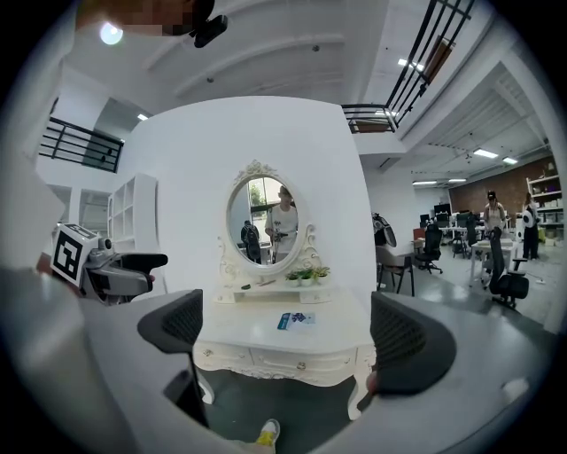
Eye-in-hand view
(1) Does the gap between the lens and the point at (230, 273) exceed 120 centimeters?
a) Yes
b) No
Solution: b) No
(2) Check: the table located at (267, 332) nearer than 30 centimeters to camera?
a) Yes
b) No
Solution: b) No
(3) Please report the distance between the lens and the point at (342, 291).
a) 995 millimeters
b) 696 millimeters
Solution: b) 696 millimeters
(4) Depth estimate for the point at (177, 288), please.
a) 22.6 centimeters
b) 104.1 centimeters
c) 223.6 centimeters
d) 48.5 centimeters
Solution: b) 104.1 centimeters
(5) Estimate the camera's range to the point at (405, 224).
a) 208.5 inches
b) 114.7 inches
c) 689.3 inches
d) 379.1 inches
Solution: b) 114.7 inches
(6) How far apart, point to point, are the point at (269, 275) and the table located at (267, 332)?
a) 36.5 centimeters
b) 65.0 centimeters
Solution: a) 36.5 centimeters
